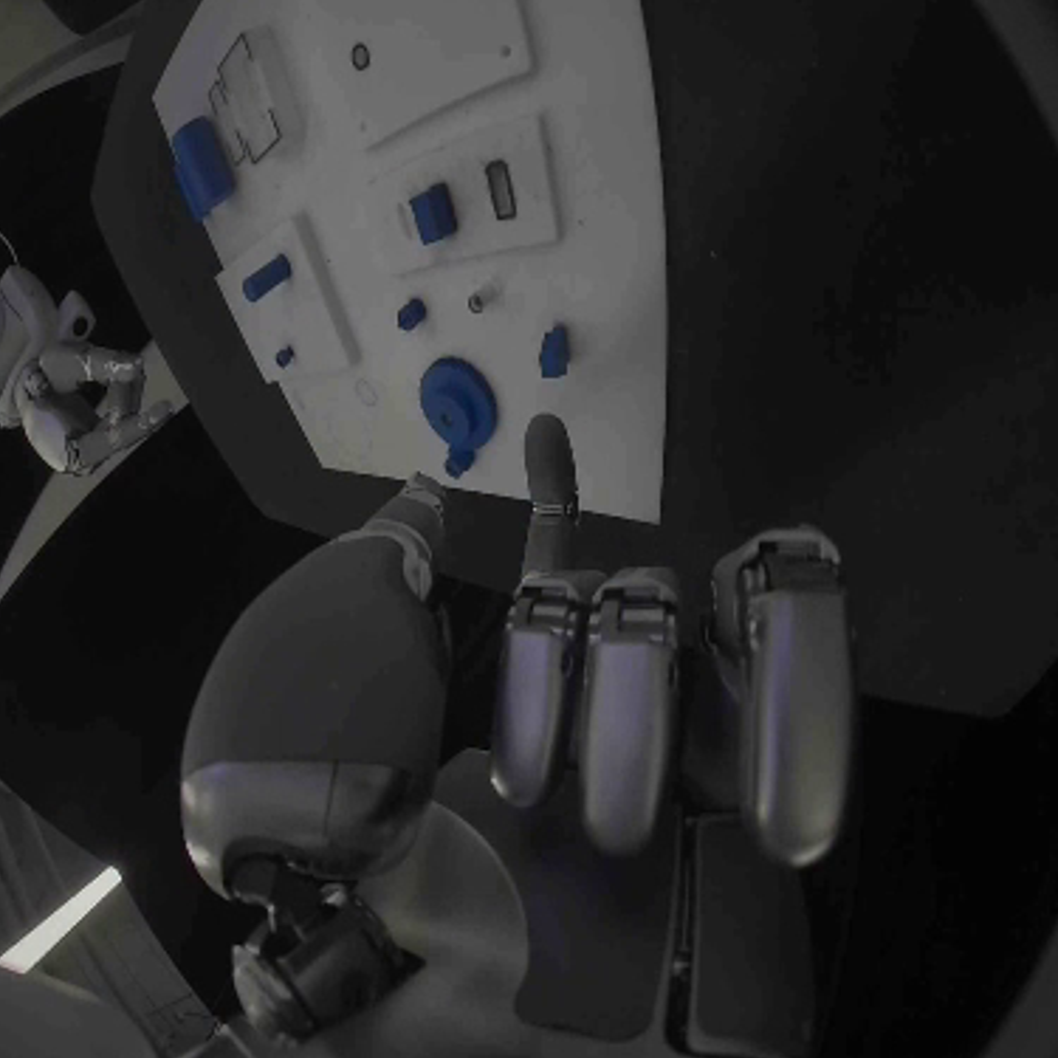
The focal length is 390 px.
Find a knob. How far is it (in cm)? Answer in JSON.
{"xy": [452, 396], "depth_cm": 25.5}
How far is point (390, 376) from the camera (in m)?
0.296
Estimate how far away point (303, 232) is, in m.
0.228
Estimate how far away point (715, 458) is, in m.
0.203
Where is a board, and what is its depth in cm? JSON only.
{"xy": [588, 142], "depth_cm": 13.4}
